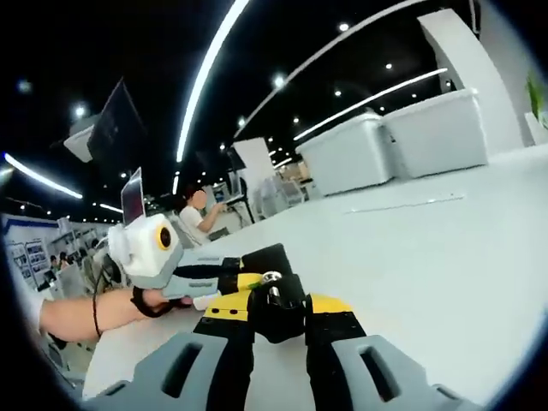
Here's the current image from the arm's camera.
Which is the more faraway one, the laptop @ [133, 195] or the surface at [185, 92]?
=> I'd go with the surface at [185, 92].
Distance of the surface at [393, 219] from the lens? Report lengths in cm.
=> Its depth is about 27.3cm.
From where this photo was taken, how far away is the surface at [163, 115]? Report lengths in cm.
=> Approximately 246.7cm.
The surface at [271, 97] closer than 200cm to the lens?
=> No.
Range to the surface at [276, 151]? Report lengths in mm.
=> The surface at [276, 151] sits about 5075mm away.
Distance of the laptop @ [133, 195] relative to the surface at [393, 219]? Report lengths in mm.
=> roughly 1010mm
